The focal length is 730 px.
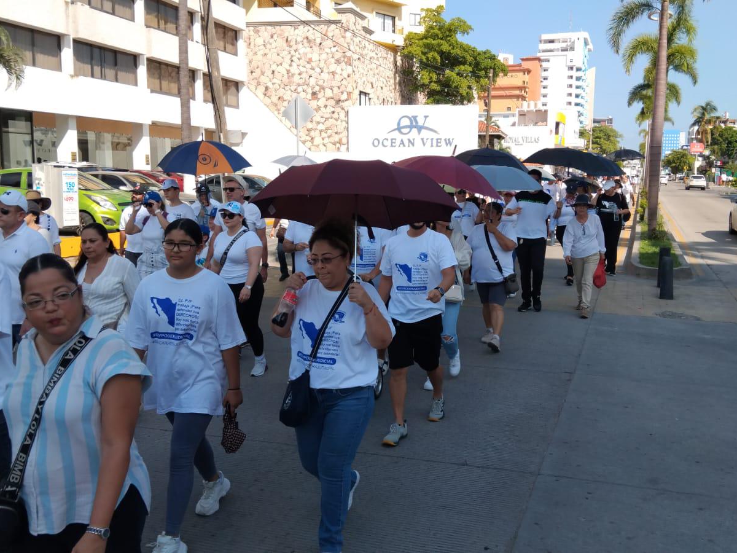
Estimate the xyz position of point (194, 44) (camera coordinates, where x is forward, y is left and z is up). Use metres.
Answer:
(35.24, 8.37, 11.17)

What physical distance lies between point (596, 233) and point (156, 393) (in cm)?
729

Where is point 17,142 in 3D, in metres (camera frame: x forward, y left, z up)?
(27.06, 12.87, 4.93)

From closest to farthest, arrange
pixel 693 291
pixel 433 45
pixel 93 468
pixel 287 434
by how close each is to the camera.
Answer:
pixel 93 468 < pixel 287 434 < pixel 693 291 < pixel 433 45

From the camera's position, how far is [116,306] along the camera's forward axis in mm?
4941

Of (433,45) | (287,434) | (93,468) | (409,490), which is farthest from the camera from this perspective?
(433,45)

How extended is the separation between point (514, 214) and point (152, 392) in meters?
6.33

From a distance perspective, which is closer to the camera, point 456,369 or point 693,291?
point 456,369

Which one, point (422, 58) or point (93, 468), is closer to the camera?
point (93, 468)

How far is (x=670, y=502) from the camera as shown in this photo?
4.38 metres

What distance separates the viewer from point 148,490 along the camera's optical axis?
2.64 m

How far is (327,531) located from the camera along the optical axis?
11.8ft

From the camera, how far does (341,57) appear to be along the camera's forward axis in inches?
1471

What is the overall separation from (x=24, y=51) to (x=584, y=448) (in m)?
26.4

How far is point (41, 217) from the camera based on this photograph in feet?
26.1

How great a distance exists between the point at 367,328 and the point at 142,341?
1198 mm

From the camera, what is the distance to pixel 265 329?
367 inches

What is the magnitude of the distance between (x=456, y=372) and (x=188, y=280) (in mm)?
3765

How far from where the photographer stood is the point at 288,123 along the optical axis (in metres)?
37.9

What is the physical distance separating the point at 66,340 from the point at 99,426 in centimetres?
30

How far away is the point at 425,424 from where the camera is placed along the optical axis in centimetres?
580

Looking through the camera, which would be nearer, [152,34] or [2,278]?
[2,278]

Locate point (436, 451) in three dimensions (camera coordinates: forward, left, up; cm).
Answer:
(523, -49, -126)
